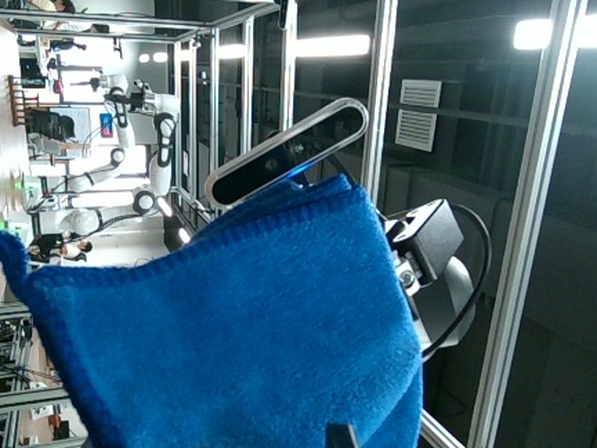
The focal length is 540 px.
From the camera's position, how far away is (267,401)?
0.152 meters

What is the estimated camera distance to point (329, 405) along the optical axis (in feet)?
0.524

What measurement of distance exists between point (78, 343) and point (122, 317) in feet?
0.045

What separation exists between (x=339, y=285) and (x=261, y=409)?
0.047m

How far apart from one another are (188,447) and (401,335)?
0.262 feet

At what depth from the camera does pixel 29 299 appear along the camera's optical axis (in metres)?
0.120

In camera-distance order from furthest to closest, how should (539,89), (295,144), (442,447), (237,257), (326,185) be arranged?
(442,447) > (539,89) > (295,144) > (326,185) > (237,257)

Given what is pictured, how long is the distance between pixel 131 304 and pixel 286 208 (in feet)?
0.202

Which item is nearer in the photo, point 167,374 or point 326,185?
point 167,374

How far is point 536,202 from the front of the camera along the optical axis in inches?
42.67

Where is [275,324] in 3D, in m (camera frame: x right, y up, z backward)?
(-0.007, -0.030, -0.161)

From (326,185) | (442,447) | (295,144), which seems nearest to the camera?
(326,185)

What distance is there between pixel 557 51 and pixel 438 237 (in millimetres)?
863

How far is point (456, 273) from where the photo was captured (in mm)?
359

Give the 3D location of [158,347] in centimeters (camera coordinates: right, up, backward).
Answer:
(-3.8, -3.3, -13.9)

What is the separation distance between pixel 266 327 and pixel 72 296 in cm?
5.8

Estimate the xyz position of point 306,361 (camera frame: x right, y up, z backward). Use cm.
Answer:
(0.2, -4.2, -16.2)

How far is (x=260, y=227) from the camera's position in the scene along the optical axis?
16.8 cm

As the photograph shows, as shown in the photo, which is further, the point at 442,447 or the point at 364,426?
the point at 442,447

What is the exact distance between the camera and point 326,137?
34.6cm

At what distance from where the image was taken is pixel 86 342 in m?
0.126

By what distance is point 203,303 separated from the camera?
151 mm

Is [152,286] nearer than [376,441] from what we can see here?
Yes
